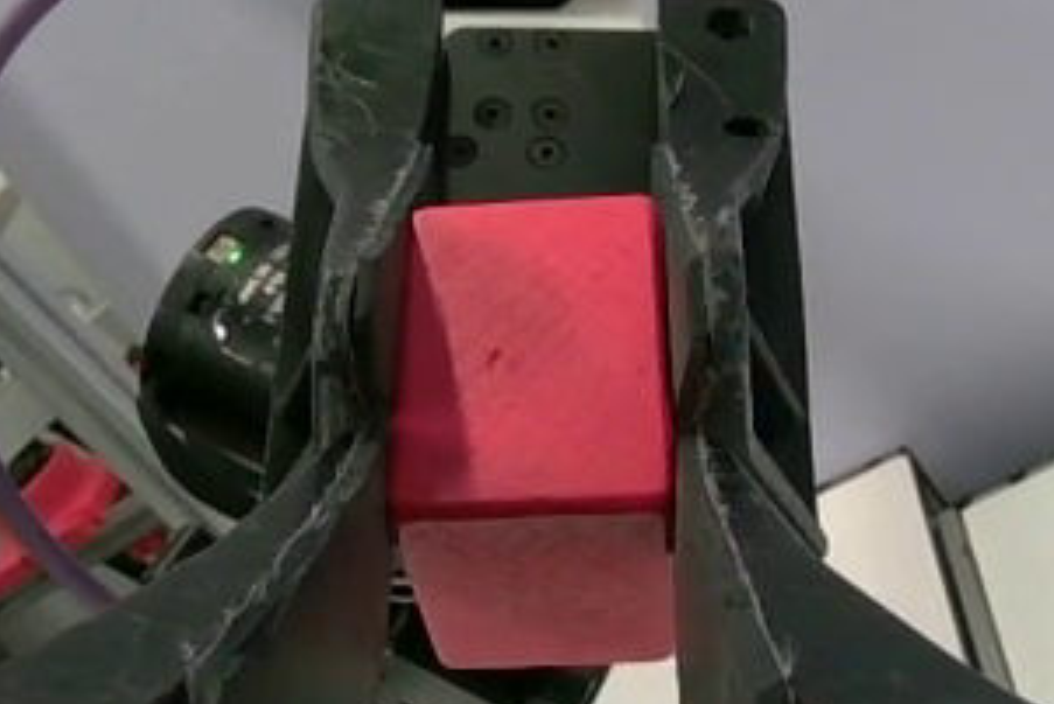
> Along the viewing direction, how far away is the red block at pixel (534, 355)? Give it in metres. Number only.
0.148
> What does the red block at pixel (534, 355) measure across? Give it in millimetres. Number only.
29
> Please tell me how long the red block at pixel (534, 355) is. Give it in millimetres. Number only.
55
